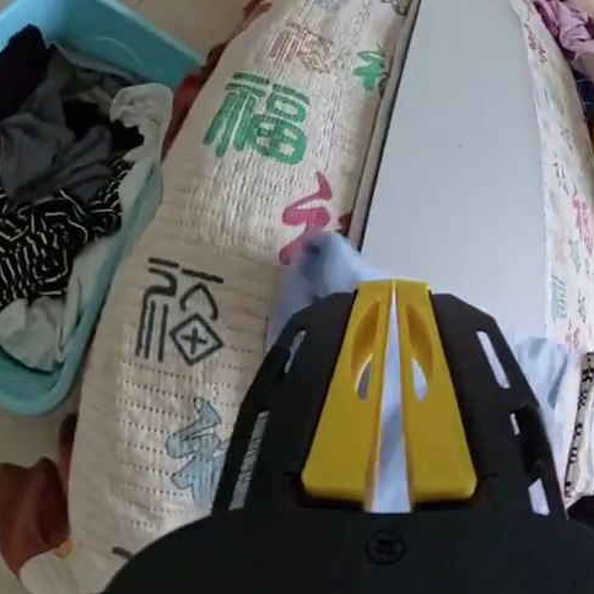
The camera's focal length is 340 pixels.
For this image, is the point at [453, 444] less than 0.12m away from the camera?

yep

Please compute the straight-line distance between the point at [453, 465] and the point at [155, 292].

Roughly 25.0cm in a straight line.

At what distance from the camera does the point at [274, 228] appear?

30.2cm, roughly.

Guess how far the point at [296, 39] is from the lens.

The camera is 35.0cm from the point at [296, 39].

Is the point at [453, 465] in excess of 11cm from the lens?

nope

